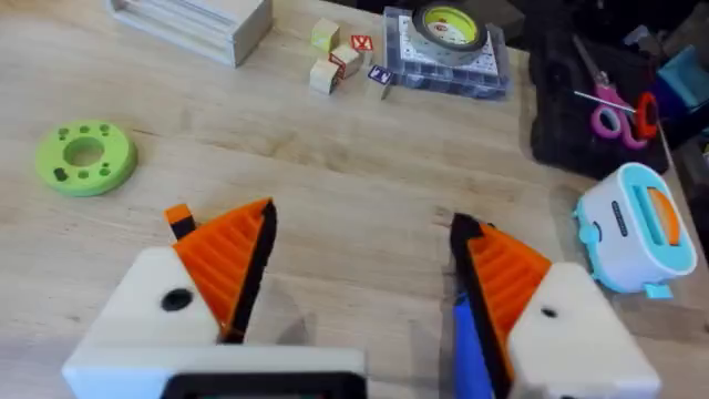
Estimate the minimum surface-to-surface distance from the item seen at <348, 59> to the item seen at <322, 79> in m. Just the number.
0.010
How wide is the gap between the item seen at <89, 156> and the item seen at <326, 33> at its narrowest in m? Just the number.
0.284
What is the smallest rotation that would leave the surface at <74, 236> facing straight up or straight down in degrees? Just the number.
0
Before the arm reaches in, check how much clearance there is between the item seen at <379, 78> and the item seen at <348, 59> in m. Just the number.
0.022
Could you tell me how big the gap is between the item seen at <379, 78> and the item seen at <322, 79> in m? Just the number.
0.041
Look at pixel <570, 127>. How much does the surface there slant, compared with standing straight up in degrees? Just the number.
82
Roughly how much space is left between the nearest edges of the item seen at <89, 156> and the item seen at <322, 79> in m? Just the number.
0.227
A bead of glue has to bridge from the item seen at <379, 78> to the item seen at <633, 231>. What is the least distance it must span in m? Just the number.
0.281
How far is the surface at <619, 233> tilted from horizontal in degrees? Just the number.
89
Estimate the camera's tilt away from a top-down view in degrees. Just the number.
30
